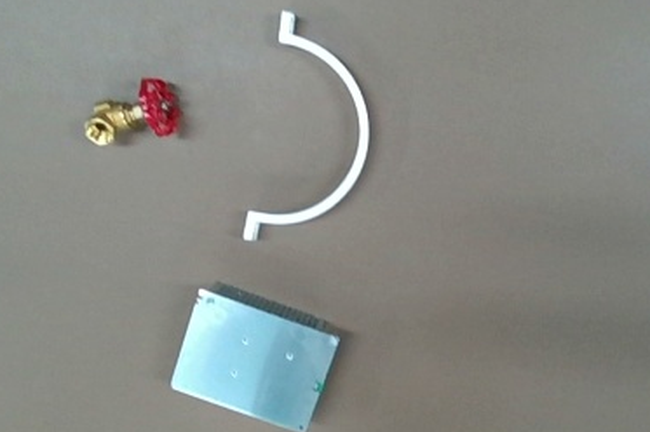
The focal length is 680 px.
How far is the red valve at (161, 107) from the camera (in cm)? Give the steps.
Real size ≈ 4.8 cm
Edge pixels: (151, 78), (170, 134)
Size in pixels = √((170 - 151)² + (134 - 78)²) = 59 px
Distance from the camera = focal length × real size / size in pixels = 680 × 4.8 / 59 = 55.3 cm
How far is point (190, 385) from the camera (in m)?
0.61
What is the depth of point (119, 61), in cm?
59.6
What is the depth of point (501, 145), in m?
0.59
